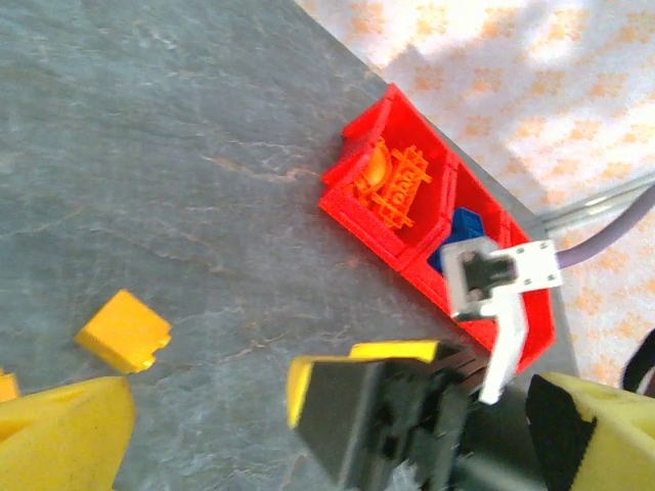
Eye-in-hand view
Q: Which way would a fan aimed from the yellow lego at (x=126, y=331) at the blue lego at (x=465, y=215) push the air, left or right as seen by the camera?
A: Right
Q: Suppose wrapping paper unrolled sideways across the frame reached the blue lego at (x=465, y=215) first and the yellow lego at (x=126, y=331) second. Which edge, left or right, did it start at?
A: Right
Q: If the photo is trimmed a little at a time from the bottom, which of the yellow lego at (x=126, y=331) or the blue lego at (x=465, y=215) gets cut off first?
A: The yellow lego
